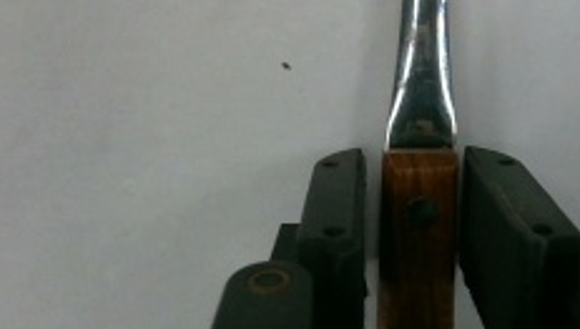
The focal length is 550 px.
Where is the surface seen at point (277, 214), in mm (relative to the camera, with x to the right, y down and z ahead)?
(-2, 10, 112)

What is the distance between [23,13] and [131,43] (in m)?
0.021

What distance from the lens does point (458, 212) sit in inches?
3.60

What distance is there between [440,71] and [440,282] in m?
0.038

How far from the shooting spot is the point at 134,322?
12.0cm

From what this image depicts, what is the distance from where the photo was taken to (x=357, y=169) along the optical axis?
0.292 ft

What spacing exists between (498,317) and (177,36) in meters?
0.077

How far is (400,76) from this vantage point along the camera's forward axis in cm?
9.5

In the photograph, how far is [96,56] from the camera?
112 mm

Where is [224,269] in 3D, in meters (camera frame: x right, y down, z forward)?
(-0.013, 0.022, 0.116)

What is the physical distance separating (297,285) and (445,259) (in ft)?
0.111

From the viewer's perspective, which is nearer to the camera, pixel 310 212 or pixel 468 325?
pixel 310 212

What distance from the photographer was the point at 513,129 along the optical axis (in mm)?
104

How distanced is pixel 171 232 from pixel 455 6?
7.2 cm

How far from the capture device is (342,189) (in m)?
0.082

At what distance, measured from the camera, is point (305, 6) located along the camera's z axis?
0.105 meters

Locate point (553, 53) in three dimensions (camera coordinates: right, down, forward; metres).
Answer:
(0.052, -0.022, 0.100)

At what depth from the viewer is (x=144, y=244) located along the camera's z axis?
4.60 inches

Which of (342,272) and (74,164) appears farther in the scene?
(74,164)

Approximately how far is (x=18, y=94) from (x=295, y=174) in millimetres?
56

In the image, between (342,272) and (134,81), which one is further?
(134,81)
